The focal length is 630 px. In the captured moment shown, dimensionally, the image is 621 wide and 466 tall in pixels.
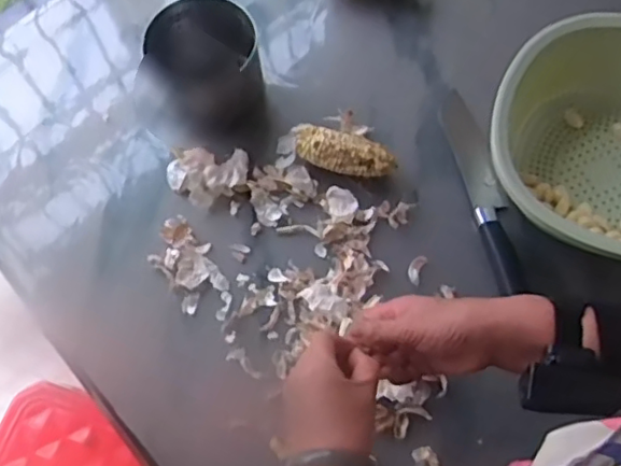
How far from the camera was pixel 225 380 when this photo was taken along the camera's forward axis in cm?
67.4

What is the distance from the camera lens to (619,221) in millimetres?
723

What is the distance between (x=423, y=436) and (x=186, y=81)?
50.1 centimetres

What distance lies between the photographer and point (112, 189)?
2.536 feet

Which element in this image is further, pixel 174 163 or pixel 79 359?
pixel 174 163

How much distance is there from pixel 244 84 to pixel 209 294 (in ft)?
0.895

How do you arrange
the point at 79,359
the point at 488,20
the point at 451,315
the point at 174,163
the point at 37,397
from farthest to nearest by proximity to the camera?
the point at 37,397 > the point at 488,20 > the point at 174,163 > the point at 79,359 > the point at 451,315

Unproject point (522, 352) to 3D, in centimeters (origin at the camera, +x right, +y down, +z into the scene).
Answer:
(16.7, 9.4, 49.6)

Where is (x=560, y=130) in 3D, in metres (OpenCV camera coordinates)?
(0.303, -0.124, 0.781)

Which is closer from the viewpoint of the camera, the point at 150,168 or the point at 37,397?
the point at 150,168

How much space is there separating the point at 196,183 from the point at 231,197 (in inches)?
1.75

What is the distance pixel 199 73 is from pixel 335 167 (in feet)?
0.687

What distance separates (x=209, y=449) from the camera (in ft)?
2.177

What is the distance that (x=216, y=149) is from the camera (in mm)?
815

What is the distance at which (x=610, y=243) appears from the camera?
2.015 ft

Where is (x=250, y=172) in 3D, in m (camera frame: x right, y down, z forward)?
(-0.073, -0.072, 0.768)

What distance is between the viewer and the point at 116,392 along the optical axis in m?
0.681

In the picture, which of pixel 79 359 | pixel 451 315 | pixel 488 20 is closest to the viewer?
pixel 451 315

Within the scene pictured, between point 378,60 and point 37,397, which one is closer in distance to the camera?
point 378,60

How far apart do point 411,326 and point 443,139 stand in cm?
34.0

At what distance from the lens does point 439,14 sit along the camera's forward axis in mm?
881

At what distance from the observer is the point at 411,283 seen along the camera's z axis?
711 mm

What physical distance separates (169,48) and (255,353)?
1.252 feet
